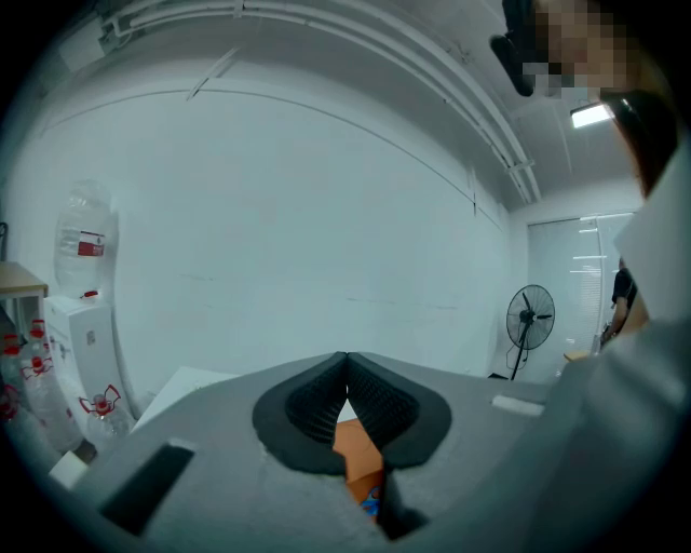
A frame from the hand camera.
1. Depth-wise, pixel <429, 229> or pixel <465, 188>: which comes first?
It looks like pixel <429, 229> is nearer.
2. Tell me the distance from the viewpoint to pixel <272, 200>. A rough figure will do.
Close to 0.69m.
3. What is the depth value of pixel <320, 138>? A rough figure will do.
Roughly 0.77m.
